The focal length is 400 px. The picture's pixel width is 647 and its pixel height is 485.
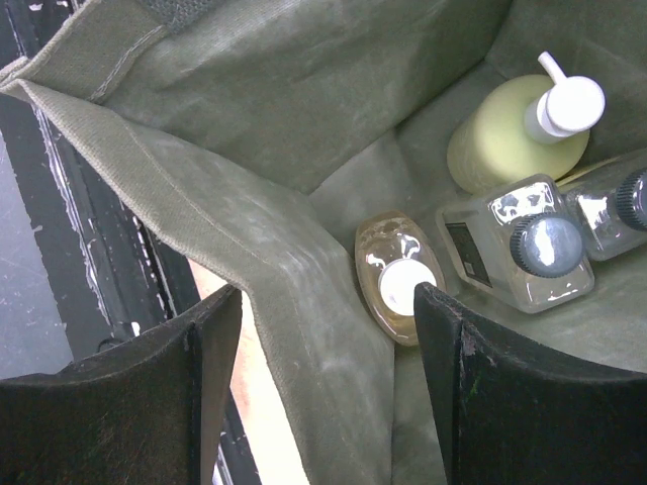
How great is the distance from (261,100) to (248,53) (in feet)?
0.176

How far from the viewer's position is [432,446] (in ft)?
0.518

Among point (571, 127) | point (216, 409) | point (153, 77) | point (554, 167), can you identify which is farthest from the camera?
point (554, 167)

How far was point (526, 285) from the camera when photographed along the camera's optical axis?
0.746 feet

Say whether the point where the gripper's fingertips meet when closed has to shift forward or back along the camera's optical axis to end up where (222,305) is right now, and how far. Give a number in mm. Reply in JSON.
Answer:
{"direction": "back", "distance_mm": 26}

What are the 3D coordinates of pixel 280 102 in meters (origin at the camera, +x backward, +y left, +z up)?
(-0.241, 0.030, 0.088)

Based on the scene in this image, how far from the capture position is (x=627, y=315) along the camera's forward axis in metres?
0.199

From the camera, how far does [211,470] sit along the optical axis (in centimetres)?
11.3

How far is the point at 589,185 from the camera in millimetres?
230

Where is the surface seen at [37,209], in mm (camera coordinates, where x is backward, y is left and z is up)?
(-416, 310, 41)

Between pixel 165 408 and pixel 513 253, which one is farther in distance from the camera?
pixel 513 253

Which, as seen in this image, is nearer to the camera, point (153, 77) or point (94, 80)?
point (94, 80)

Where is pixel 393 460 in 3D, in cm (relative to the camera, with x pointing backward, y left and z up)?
(-15.7, -2.5, -8.5)

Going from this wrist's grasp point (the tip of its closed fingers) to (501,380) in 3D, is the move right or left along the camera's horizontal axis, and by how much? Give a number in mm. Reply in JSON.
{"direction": "right", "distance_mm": 33}

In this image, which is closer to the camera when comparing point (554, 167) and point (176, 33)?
point (176, 33)

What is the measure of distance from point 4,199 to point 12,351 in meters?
0.164

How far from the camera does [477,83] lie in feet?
1.212

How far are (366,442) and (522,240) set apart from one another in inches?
5.37

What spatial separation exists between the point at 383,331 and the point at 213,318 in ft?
0.536

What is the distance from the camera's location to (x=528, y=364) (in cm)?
7.3

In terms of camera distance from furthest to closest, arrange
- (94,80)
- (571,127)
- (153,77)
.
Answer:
(571,127)
(153,77)
(94,80)

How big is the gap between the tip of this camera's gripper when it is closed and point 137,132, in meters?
0.094

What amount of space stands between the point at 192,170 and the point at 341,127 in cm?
16.9

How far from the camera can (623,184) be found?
0.220m

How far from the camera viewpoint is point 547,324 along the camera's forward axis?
226 mm

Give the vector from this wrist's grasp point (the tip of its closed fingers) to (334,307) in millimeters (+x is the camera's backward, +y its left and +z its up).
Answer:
(-30, -3, -11)

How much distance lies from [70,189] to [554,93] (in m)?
0.446
